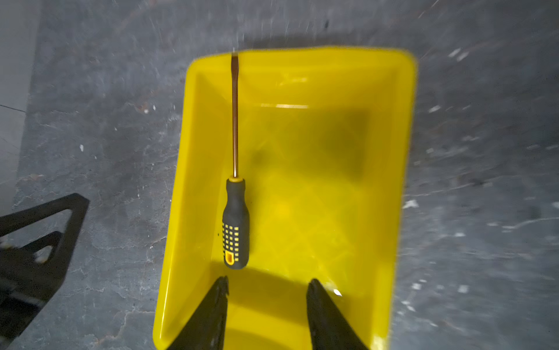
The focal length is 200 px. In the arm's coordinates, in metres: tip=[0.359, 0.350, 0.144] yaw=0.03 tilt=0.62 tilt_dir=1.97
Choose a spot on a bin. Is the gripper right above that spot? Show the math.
Bin: pixel (393, 182)
Where the gripper would land: (295, 236)
Error right in the picture ~ 0.074 m
Error up in the picture ~ 0.049 m
Picture right, in the arm's axes = (cos(yaw), sin(yaw)) = (cos(0.03), sin(0.03)) = (1.000, 0.030)
Picture up, in the arm's axes = (-sin(yaw), cos(yaw)) = (-0.030, 1.000)
Move = error right * picture right + error up * picture up = 0.074 * (1.000, 0.030) + 0.049 * (-0.030, 1.000) = (0.073, 0.051) m
Target = tip + move = (0.359, 0.350) + (0.073, 0.051) = (0.432, 0.401) m
Distance to move = sqrt(0.073**2 + 0.051**2) = 0.089 m
Lined up (within 0.02 m)? 0.089 >= 0.02, so no
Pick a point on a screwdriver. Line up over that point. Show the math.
Screwdriver: pixel (236, 224)
Where the gripper would land: (295, 236)
Error right in the picture ~ -0.054 m
Error up in the picture ~ 0.016 m
Picture right, in the arm's axes = (cos(yaw), sin(yaw)) = (cos(0.03), sin(0.03)) = (1.000, 0.030)
Picture up, in the arm's axes = (-sin(yaw), cos(yaw)) = (-0.030, 1.000)
Move = error right * picture right + error up * picture up = -0.054 * (1.000, 0.030) + 0.016 * (-0.030, 1.000) = (-0.054, 0.014) m
Target = tip + move = (0.359, 0.350) + (-0.054, 0.014) = (0.305, 0.364) m
Distance to move = sqrt((-0.054)**2 + 0.014**2) = 0.056 m
Lined up before moving (within 0.02 m)? 0.056 >= 0.02, so no
